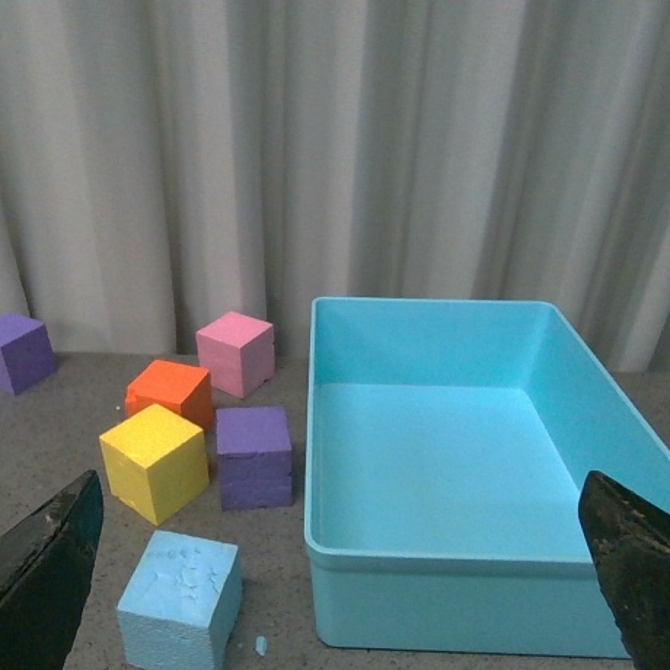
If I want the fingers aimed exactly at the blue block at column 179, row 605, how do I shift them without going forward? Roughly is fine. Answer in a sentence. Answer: Aligning the claw with the blue block at column 179, row 605 in the end effector's frame takes 7 cm left and 22 cm down.
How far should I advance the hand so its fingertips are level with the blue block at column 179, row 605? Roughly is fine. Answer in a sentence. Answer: The remaining forward travel before the fingers are even with the blue block at column 179, row 605 is 14 cm.
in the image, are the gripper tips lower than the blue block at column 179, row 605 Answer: No.
